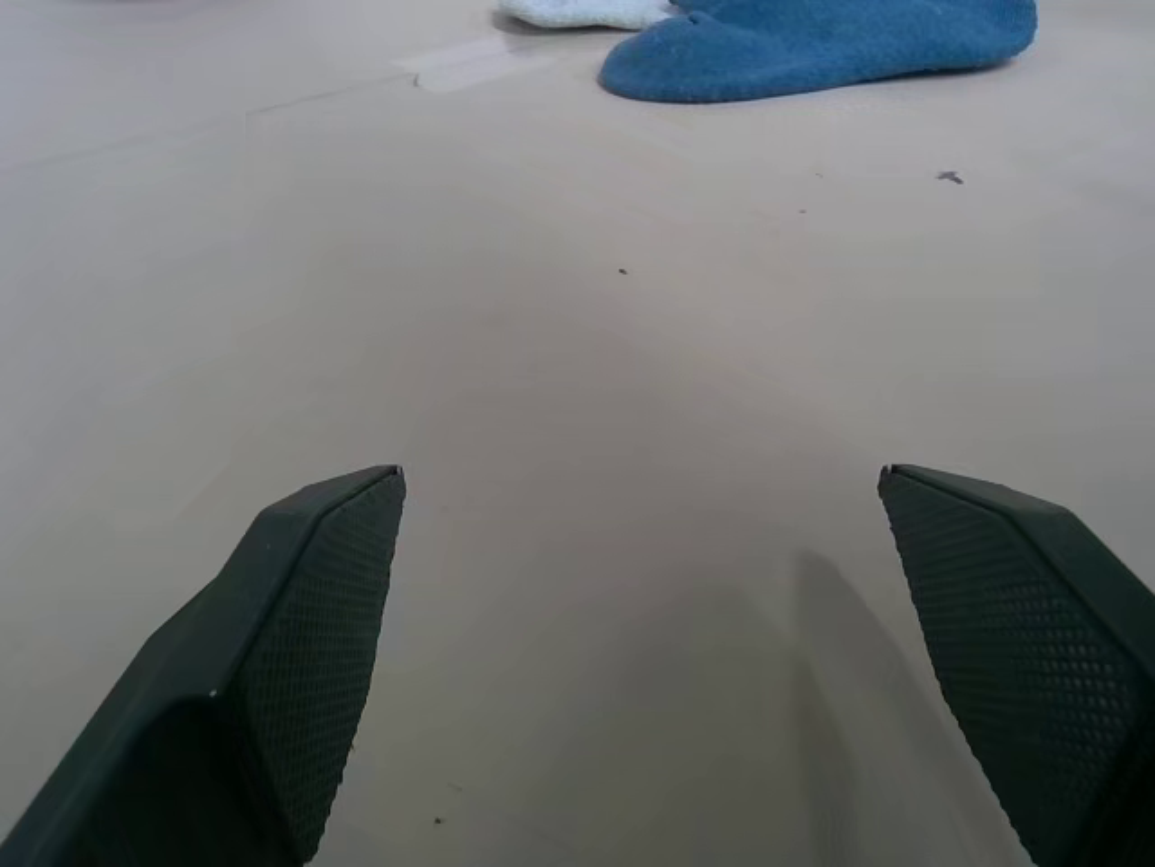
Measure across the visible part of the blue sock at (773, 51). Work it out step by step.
Real size ≈ 16.0 cm
Edges: (612, 51), (1020, 51)
Size in the image = 1020 - 612 = 408 px
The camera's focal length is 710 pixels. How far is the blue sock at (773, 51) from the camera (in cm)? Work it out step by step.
Distance = focal length · real size / size in the image = 710 · 16.0 / 408 = 27.8 cm
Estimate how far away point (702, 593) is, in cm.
10.8
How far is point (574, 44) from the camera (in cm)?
32.8
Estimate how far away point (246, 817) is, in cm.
6.0
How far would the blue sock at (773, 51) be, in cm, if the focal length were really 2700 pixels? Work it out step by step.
Distance = focal length · real size / size in the image = 2700 · 16.0 / 408 = 105.9 cm
